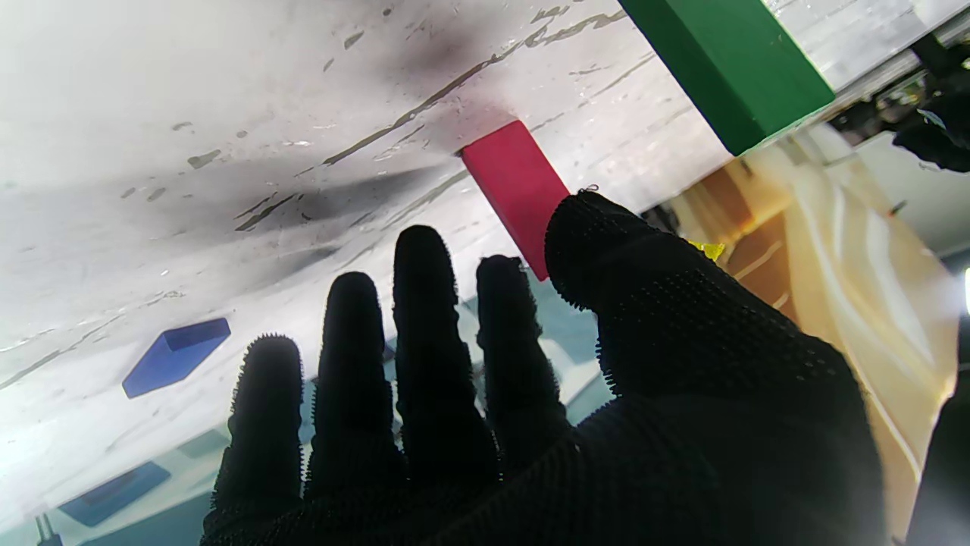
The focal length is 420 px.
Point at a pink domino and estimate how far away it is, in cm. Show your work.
Position in the image: (515, 190)
Endpoints: (498, 217), (560, 178)
Size in the image = sqrt((560 - 498)**2 + (217 - 178)**2) = 73 px
True size ~ 2.0 cm
Depth = focal length * true size / size in the image = 420 * 2.0 / 73 = 11.5 cm
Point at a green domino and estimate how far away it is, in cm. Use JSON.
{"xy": [727, 69], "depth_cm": 6.3}
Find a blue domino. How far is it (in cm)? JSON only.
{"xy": [176, 357], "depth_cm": 12.8}
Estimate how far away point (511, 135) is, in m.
0.113
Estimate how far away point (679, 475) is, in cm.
4.6
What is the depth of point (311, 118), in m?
0.069
